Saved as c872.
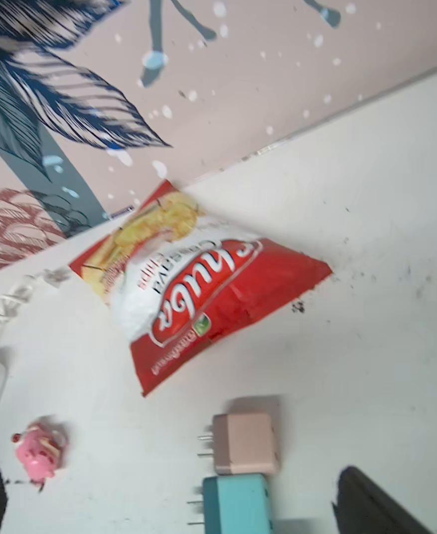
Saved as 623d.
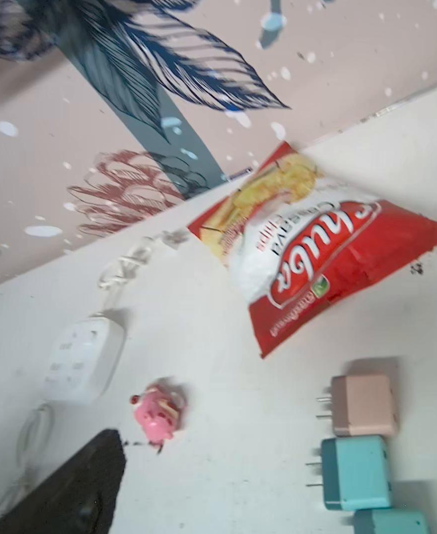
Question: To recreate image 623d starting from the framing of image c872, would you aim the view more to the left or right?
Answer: left

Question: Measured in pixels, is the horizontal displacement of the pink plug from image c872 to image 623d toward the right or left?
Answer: right

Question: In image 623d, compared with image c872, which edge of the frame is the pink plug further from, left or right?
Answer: left

